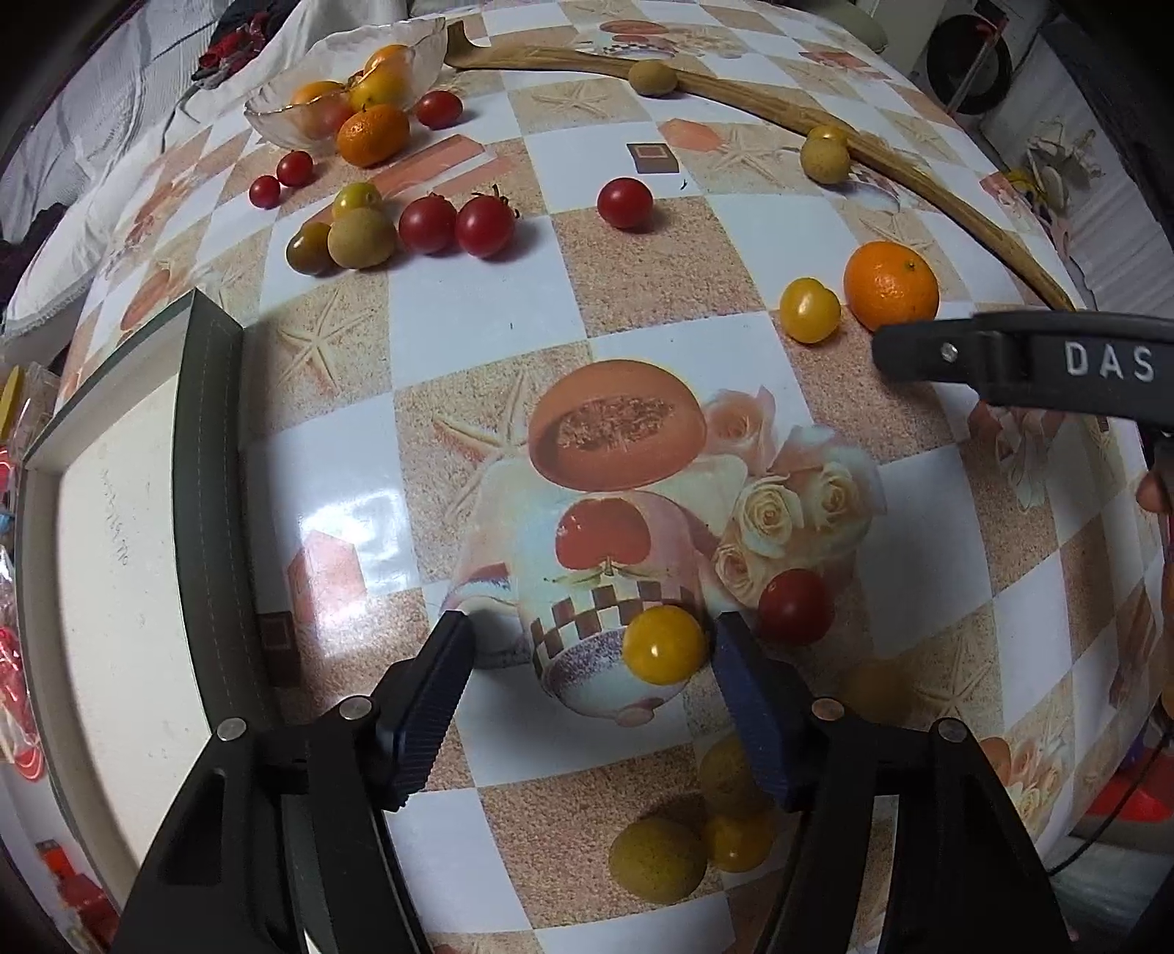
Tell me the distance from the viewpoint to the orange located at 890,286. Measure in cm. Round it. 12 centimeters.
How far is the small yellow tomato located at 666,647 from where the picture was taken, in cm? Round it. 11 centimeters.
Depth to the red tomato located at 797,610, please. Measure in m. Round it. 0.11 meters.
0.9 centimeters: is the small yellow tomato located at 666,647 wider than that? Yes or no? Yes.
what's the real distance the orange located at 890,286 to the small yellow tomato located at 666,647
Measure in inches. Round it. 5 inches.
